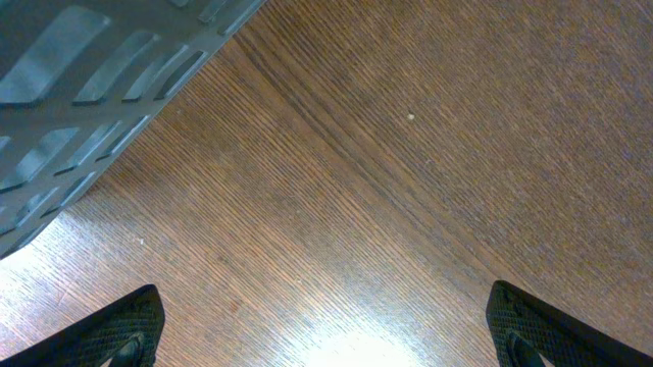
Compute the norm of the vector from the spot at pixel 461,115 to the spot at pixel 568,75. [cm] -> About 6.1 cm
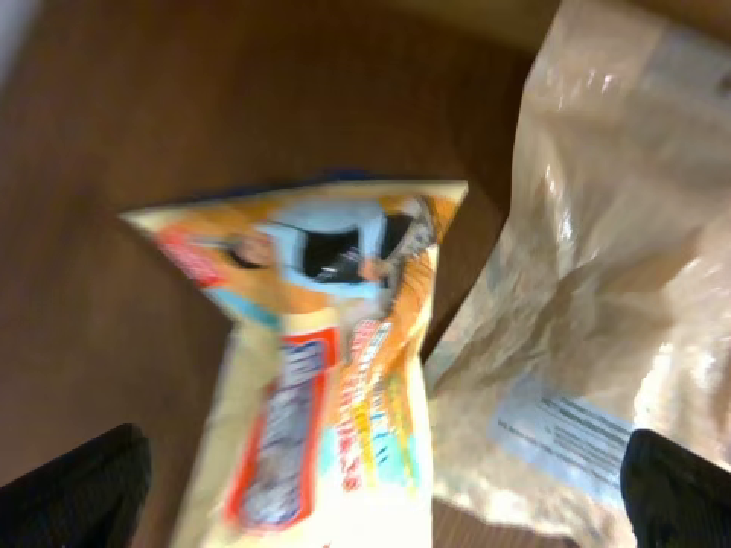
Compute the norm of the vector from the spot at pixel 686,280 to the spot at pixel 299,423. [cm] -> About 16.0 cm
